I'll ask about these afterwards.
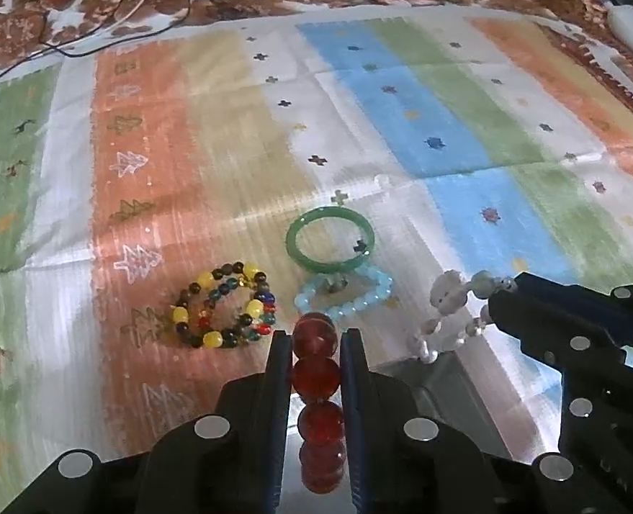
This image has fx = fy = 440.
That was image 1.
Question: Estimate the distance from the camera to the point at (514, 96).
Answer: Its depth is about 0.570 m.

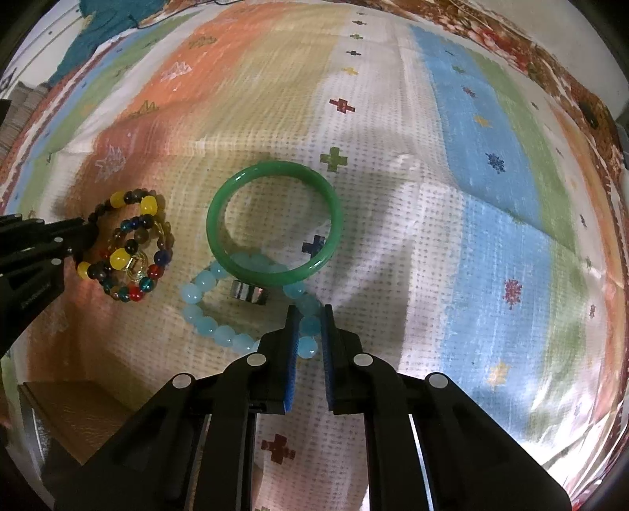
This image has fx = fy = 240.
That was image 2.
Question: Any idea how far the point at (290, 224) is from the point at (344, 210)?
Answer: 0.031 m

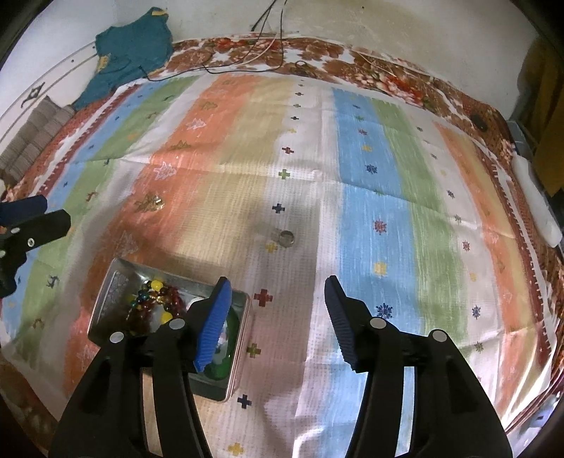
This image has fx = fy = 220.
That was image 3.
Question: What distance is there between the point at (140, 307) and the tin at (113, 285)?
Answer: Approximately 0.048 m.

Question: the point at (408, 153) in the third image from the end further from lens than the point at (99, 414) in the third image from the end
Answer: yes

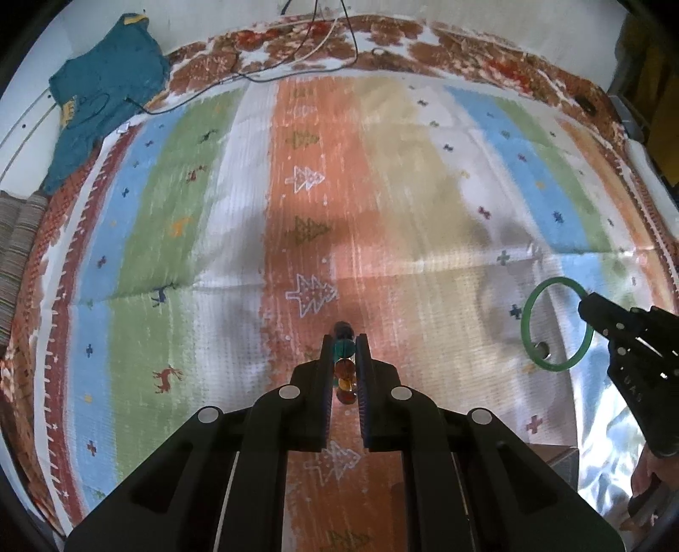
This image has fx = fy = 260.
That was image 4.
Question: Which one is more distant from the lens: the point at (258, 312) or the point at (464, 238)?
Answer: The point at (464, 238), I'd say.

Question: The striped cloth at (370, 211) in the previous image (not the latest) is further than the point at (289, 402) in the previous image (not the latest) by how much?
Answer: by 0.126 m

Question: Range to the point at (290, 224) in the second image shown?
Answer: About 0.132 m from the camera.

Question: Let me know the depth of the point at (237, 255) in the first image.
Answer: Estimated at 0.372 m.

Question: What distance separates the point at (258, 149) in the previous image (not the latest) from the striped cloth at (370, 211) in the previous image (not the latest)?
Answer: Estimated: 0.197 m.

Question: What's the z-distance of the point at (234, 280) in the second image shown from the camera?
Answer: That's 0.122 m.

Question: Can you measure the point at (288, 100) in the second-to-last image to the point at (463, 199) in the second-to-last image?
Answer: Approximately 0.439 m.

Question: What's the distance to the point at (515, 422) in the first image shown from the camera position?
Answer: I'd say 0.284 m.

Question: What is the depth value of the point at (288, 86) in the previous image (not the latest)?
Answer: It's about 0.468 m away.

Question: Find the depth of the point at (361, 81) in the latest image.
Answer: Maybe 0.364 m.

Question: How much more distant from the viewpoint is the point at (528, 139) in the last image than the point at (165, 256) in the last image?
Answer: Something like 0.109 m.

